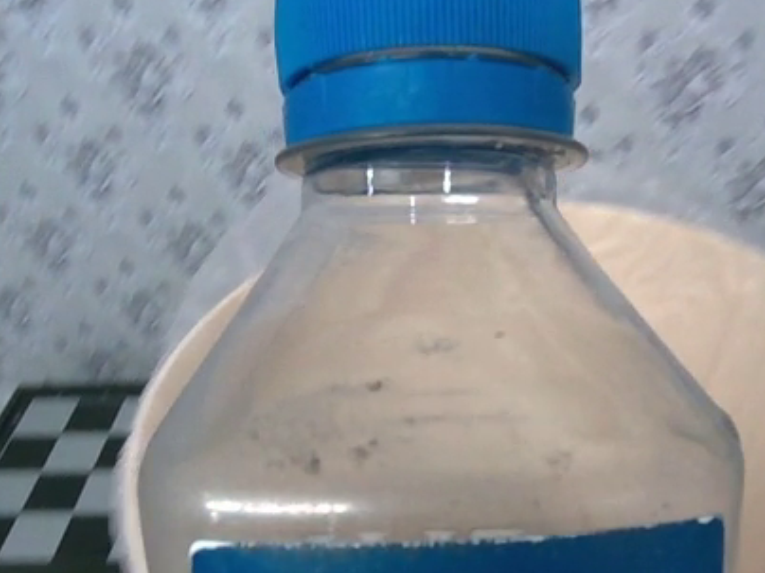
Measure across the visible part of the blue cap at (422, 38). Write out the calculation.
True span ~ 3.0 cm
Edge pixels: (277, 38), (580, 38)
Apparent span = 580 - 277 = 303 px
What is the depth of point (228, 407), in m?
0.063
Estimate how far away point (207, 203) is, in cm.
53.8
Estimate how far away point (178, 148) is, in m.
0.511
